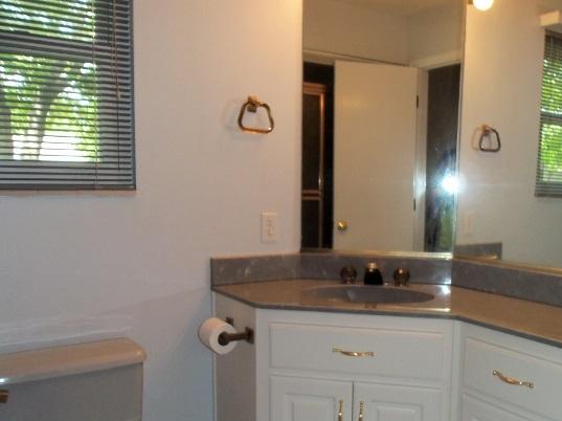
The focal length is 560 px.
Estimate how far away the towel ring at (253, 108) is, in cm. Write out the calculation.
Opposite edges: (255, 96), (255, 133)
Physical span: about 13.5 cm
Span in the image = 133 - 96 = 37 px
Distance = focal length * physical span / span in the image = 560 * 13.5 / 37 = 204.3 cm
